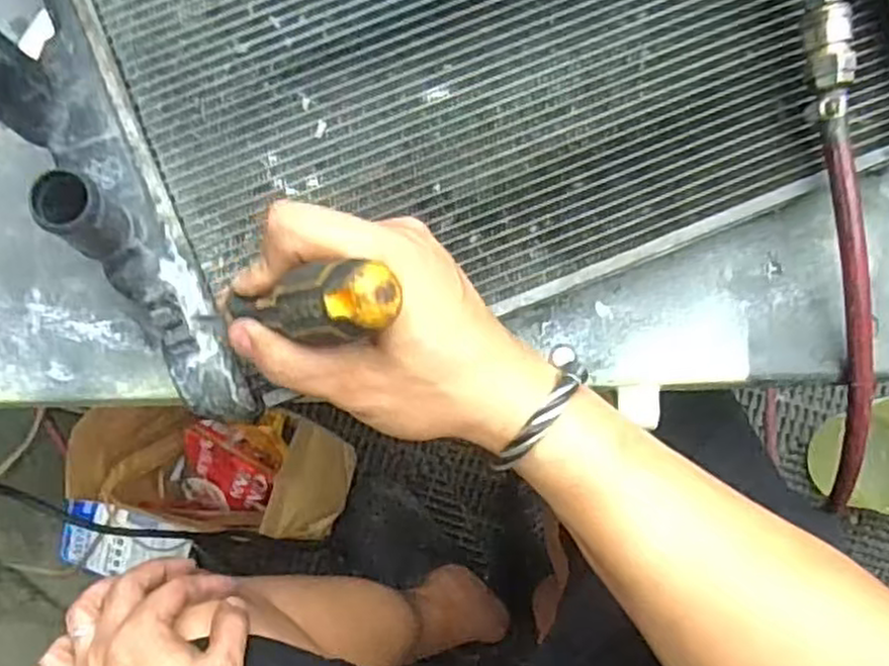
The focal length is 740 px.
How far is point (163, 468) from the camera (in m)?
0.826
